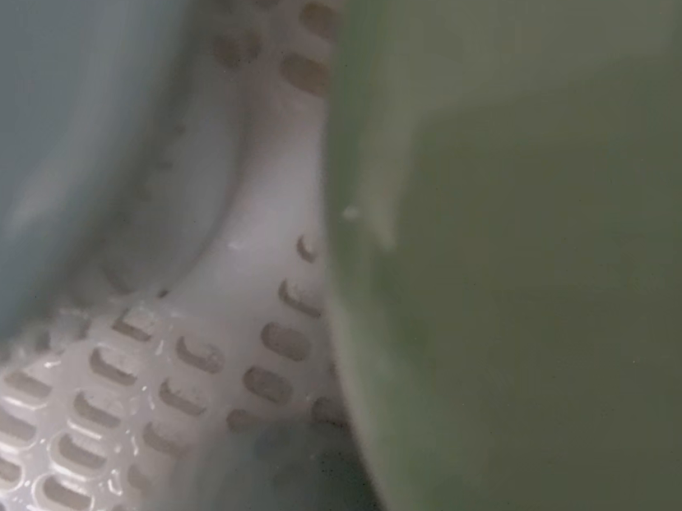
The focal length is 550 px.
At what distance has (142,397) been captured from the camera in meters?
0.12

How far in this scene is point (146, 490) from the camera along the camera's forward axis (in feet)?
0.38

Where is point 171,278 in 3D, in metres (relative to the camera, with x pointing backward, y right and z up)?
(-0.117, -0.037, -0.005)

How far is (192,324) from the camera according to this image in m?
0.12

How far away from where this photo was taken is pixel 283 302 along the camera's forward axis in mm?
119

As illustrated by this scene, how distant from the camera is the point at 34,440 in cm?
11.4

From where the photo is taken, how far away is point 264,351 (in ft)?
0.39

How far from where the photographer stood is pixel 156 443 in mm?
117

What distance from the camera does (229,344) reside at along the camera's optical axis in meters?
0.12

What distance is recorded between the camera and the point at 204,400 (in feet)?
0.39
